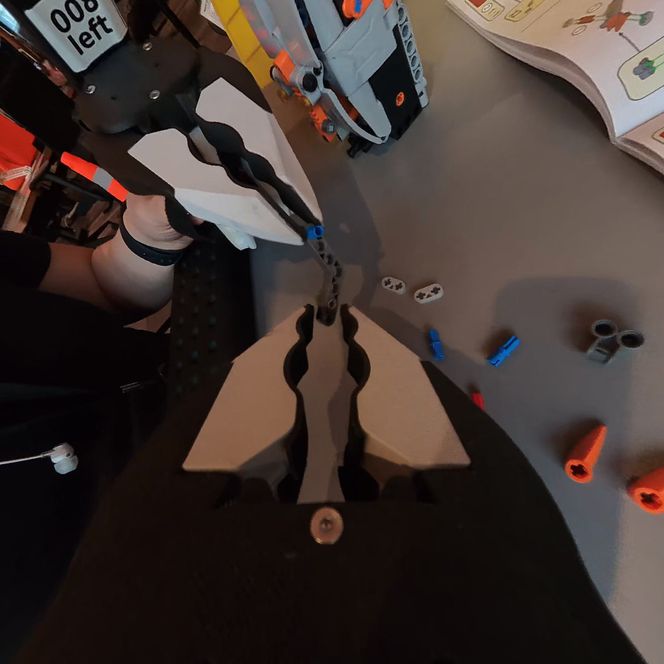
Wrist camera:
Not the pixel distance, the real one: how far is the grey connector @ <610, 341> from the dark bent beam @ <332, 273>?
~119mm
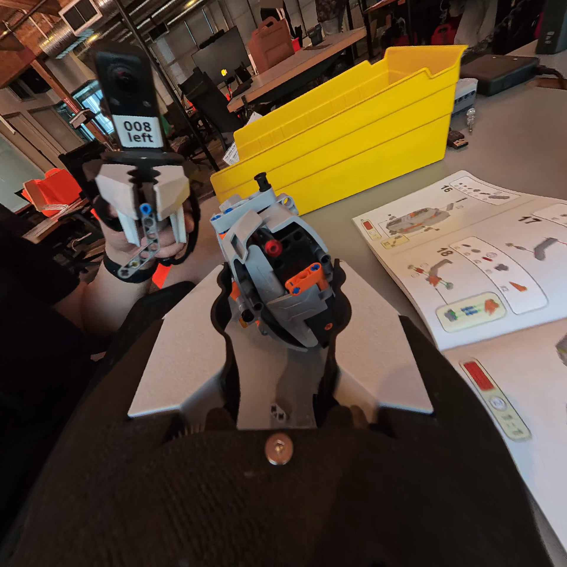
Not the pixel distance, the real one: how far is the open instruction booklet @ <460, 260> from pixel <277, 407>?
~165mm
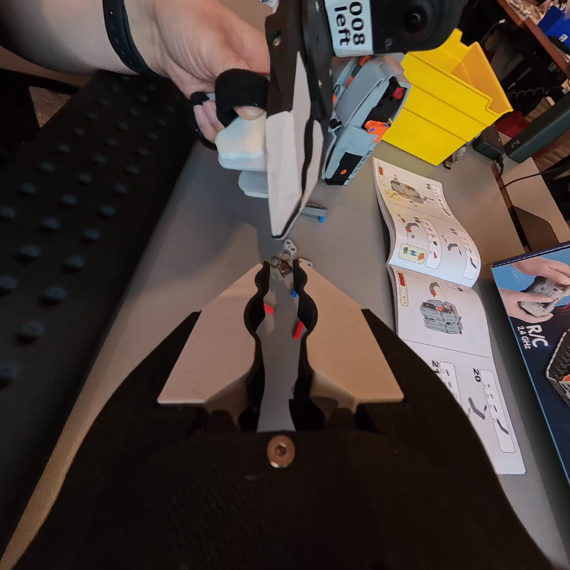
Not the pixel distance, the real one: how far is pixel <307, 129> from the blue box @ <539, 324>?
~295mm
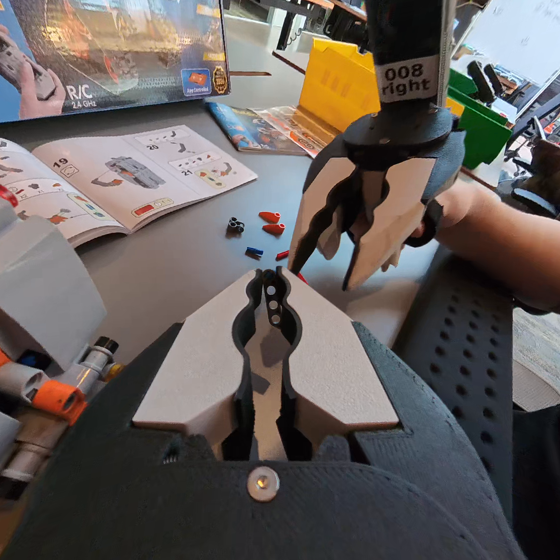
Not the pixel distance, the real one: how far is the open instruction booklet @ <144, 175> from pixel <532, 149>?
~1341mm
